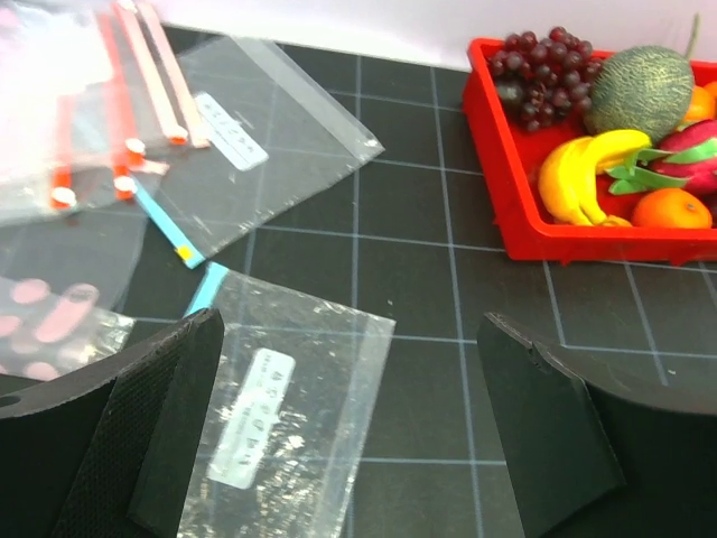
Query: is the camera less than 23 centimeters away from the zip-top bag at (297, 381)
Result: No.
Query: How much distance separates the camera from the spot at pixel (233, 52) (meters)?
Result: 0.565 meters.
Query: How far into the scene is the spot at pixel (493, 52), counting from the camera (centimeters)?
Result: 53.0 centimeters.
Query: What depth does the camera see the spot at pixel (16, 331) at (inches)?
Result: 13.2 inches.
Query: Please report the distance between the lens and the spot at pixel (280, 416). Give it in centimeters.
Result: 36.1 centimeters.
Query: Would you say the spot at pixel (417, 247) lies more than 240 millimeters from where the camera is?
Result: Yes.
